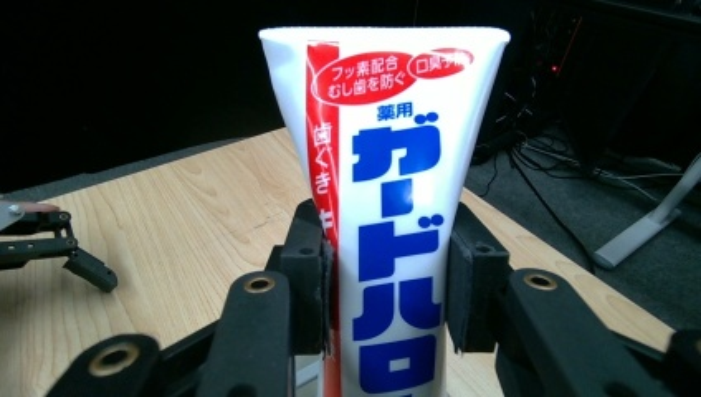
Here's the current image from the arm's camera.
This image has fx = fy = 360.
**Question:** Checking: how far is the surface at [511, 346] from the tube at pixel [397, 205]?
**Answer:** Approx. 3.5 centimetres

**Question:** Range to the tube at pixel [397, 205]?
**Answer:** Approx. 7.8 centimetres

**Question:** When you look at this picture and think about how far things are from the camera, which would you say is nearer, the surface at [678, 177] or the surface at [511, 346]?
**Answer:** The surface at [511, 346]

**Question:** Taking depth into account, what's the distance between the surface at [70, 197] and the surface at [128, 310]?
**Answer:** Approx. 18.1 centimetres

